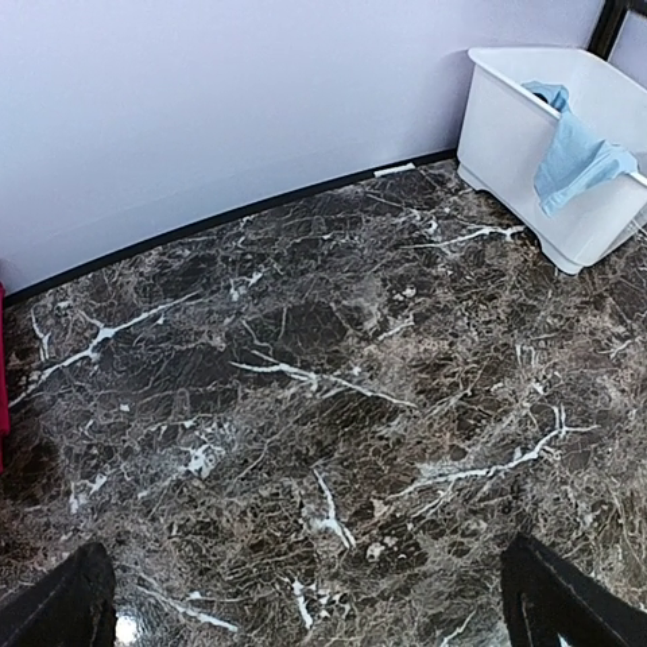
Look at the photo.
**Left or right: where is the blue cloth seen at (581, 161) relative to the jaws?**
right

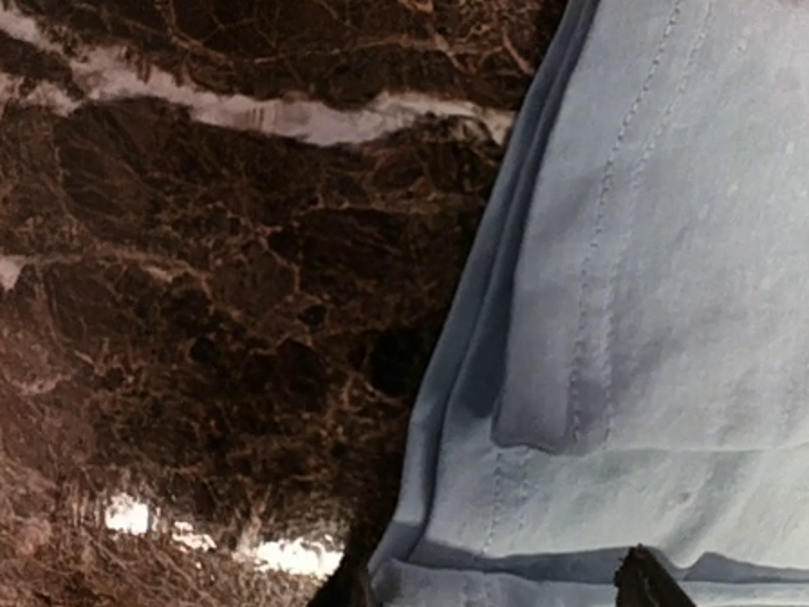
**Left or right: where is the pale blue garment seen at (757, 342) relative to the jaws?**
right

